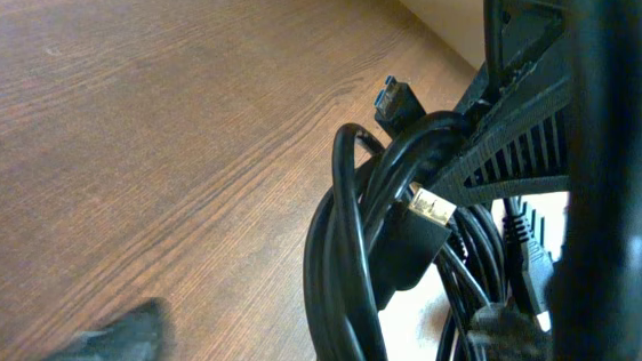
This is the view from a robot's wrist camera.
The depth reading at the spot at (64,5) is 39 centimetres.
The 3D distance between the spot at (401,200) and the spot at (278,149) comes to 32 centimetres.
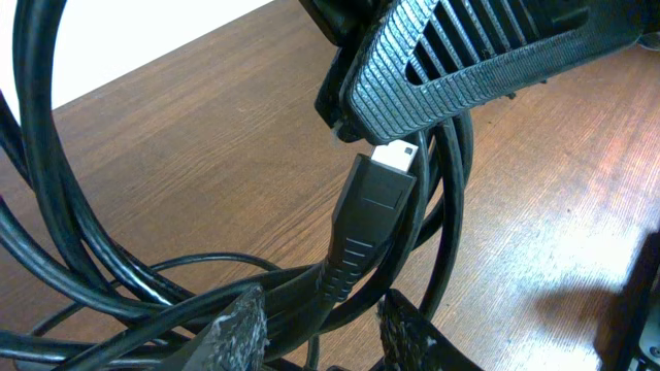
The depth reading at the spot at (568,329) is 36 centimetres.
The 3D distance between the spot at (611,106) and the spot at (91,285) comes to 72 centimetres.
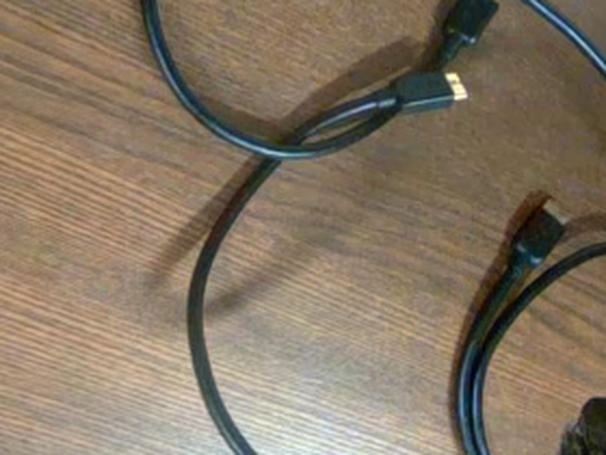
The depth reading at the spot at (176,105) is 25 centimetres.
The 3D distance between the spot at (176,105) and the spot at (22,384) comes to 11 centimetres.
